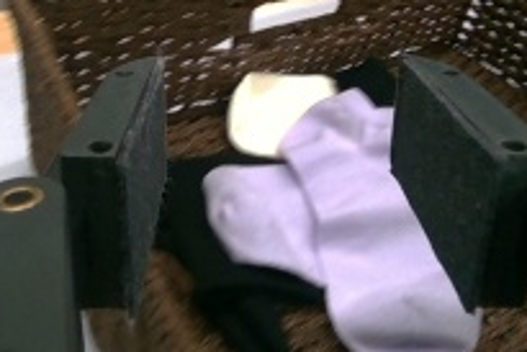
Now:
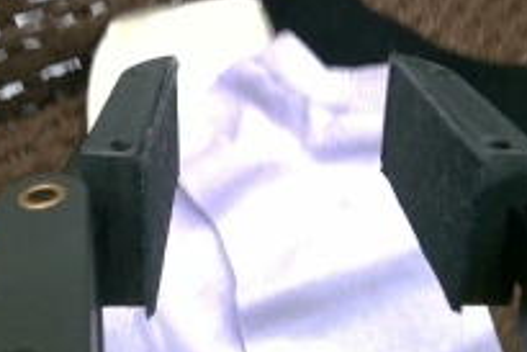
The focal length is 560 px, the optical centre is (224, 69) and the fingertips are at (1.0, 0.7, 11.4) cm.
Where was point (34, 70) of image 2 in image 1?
[193, 98]
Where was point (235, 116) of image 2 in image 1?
[318, 131]
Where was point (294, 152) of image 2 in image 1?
[353, 149]
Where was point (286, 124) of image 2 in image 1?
[348, 135]
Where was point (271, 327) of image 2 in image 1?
[335, 241]
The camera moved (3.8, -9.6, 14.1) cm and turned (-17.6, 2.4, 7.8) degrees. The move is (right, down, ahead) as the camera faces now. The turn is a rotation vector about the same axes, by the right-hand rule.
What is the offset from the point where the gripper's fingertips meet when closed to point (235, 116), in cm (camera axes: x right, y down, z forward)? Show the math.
Match in image 1: (318, 131)
Lens distortion: small
Without the rotation = (318, 131) rotated by (17.6, -2.4, -7.8) degrees = (291, -54)
Shift in y = -54 - 116 = -170 px
Pixels from centre = -54 - 69 = -123 px
Depth = (focal length × move down - pixels from centre × move ahead) / shift = (560 × (-9.6) - (-123) × 14.1) / (-170) = (-5376 - (-1734.3)) / (-170) = -3641.7 / (-170) = 21.4 cm
Right of the camera = (x - centre x) × depth / focal length = (235 - 224) × 21.4 / 560 = 0.4 cm
Down from the camera = (y - centre y) × depth / focal length = (116 - 69) × 21.4 / 560 = 1.8 cm
From the fingertips = (right, down, depth) - fingertips = (0.4, 1.8, 21.4) - (1.0, 0.7, 11.4) = (-0.6, 1.1, 10.0) cm
Between the fingers? no
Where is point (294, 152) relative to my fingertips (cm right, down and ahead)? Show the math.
Match in image 1: (353, 149)
Lens distortion: small
Without the rotation = (353, 149) rotated by (17.6, -2.4, -7.8) degrees = (327, -41)
Shift in y = -41 - 152 = -193 px
Pixels from centre = -41 - 69 = -110 px
Depth = (focal length × move down - pixels from centre × move ahead) / shift = (560 × (-9.6) - (-110) × 14.1) / (-193) = (-5376 - (-1551)) / (-193) = -3825 / (-193) = 19.8 cm
Right of the camera = (x - centre x) × depth / focal length = (294 - 224) × 19.8 / 560 = 2.5 cm
Down from the camera = (y - centre y) × depth / focal length = (152 - 69) × 19.8 / 560 = 2.9 cm
From the fingertips = (right, down, depth) - fingertips = (2.5, 2.9, 19.8) - (1.0, 0.7, 11.4) = (1.5, 2.2, 8.4) cm
Between the fingers? no
